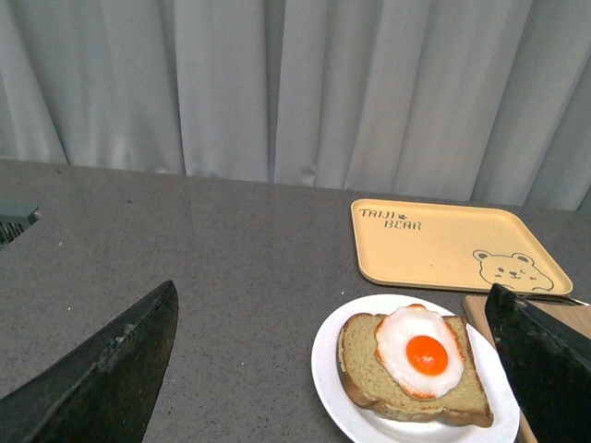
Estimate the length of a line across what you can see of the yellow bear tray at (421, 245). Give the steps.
Actual span ≈ 31.4 cm
Opposite edges: (356, 240), (549, 254)
Span in pixels = √((549 − 356)² + (254 − 240)²) = 194 px
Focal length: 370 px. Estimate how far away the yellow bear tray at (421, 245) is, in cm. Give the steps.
Depth = focal length × actual span / span in pixels = 370 × 31.4 / 194 = 59.9 cm
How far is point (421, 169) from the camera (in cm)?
71.8
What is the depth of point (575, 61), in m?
0.593
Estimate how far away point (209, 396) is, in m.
0.364
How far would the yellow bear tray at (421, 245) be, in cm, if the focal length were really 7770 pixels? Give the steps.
Depth = focal length × actual span / span in pixels = 7770 × 31.4 / 194 = 1257.6 cm
